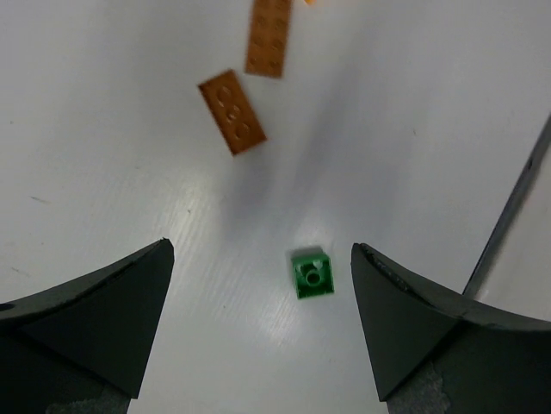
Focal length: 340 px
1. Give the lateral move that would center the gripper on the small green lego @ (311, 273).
Close to 3.7 centimetres right.
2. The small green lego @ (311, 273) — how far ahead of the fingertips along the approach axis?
That'd be 6.2 centimetres.
